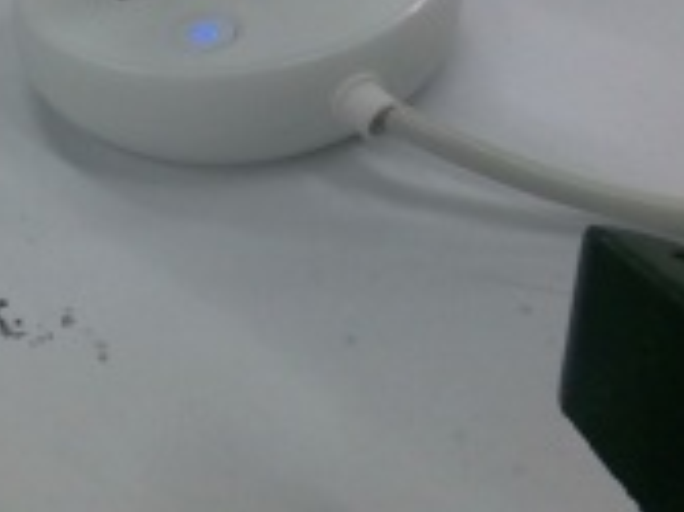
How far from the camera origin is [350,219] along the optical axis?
201 mm

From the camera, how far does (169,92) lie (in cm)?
19.2

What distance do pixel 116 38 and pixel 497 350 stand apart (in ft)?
0.354

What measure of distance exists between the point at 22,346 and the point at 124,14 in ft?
0.276

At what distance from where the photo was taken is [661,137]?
22.0 centimetres

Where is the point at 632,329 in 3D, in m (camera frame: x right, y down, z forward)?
(0.027, 0.007, 0.093)

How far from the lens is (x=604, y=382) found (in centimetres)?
9.9

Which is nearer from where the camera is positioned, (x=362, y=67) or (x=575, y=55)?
(x=362, y=67)

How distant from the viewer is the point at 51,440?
6.28 inches

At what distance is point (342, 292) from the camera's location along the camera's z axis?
186 millimetres

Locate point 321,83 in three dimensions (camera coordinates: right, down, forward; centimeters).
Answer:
(-0.5, -3.8, 19.7)

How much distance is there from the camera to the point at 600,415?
0.100 metres

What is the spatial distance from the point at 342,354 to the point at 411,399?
0.052 feet

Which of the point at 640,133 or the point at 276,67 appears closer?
the point at 276,67

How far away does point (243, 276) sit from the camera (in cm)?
18.9

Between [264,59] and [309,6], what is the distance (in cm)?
2.3

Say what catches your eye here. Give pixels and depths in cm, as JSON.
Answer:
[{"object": "blue button", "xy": [206, 34], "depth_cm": 20.0}]

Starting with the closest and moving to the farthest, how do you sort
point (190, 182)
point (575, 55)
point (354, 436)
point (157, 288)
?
point (354, 436), point (157, 288), point (190, 182), point (575, 55)
